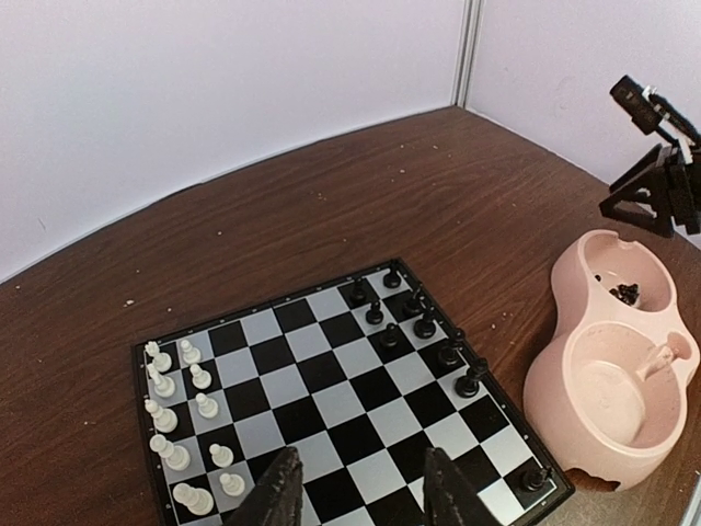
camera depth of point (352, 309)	13.1in
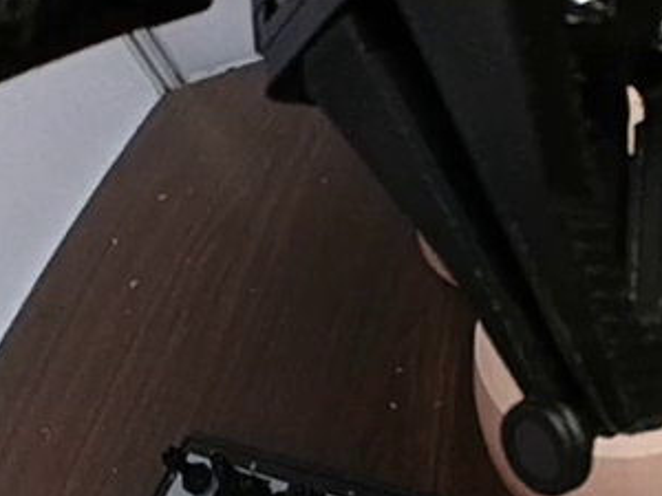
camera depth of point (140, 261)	23.9in
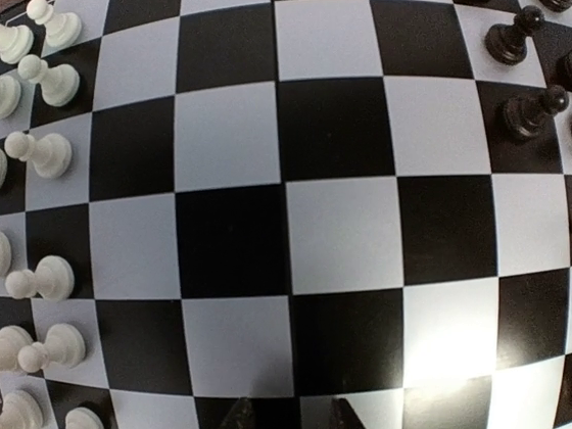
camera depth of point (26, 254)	4.0in
